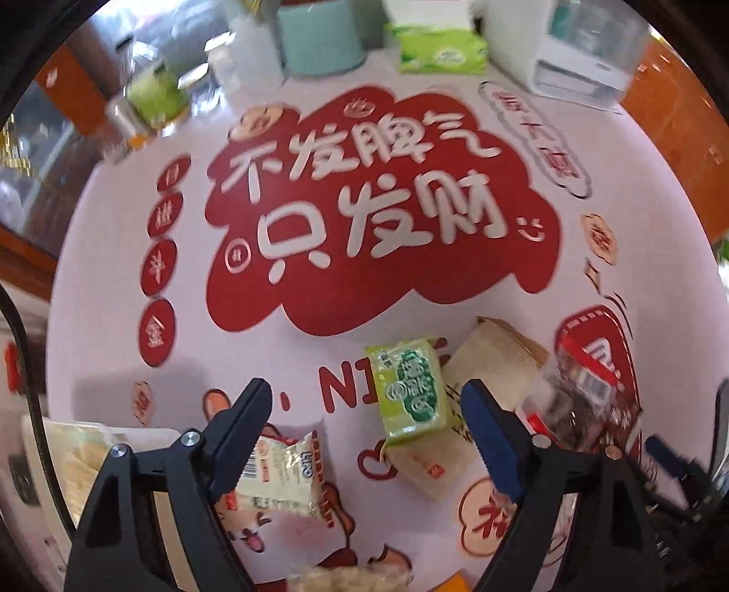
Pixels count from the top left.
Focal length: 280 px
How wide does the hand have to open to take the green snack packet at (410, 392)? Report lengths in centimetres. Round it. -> 4 centimetres
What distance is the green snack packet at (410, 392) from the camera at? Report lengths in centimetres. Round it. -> 15 centimetres
